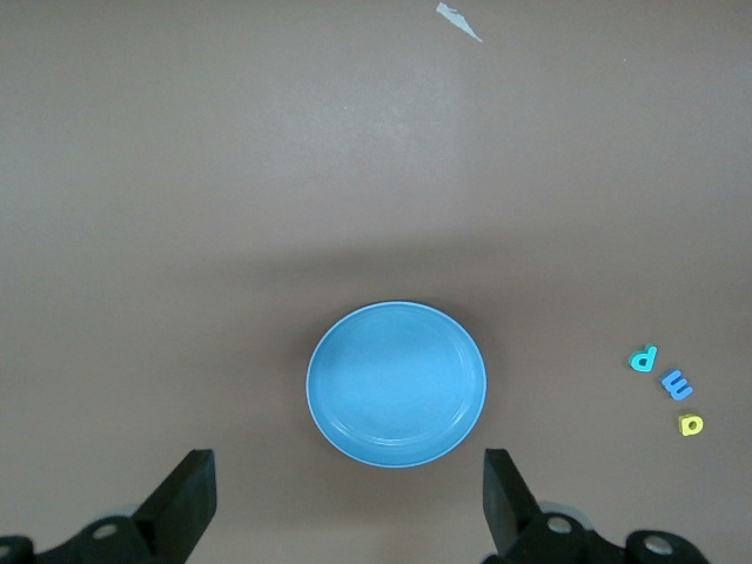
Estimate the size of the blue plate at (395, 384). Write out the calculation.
True size ≈ 19.7 cm
Opposite edges: (307, 384), (485, 384)
Size in the image = 485 - 307 = 178 px
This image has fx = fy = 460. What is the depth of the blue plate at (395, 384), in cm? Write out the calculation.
Depth = focal length · true size / size in the image = 460 · 19.7 / 178 = 50.9 cm
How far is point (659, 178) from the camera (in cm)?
47.5
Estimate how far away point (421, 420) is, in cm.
52.8
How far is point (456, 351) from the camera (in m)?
0.506
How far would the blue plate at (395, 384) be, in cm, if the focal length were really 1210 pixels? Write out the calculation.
Depth = focal length · true size / size in the image = 1210 · 19.7 / 178 = 133.9 cm
